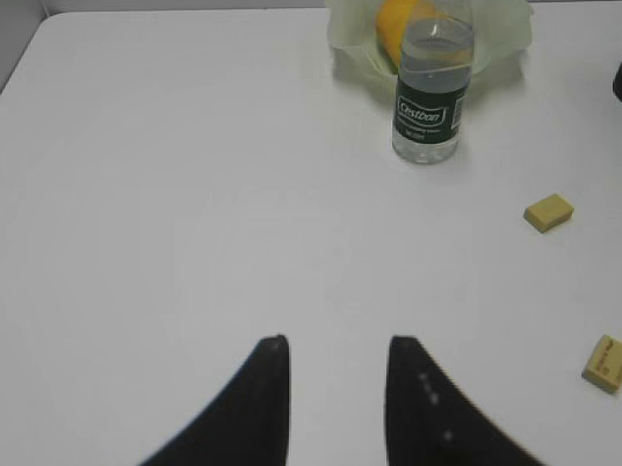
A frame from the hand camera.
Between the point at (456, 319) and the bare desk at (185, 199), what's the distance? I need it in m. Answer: approx. 0.239 meters
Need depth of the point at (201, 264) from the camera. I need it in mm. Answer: approx. 434 millimeters
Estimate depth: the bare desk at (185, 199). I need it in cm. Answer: approx. 47.9 centimeters
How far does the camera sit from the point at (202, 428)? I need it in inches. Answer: approx. 3.3 inches
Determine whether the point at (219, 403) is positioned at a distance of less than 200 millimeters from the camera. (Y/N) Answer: Y
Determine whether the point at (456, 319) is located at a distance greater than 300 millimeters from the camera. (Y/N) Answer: Y
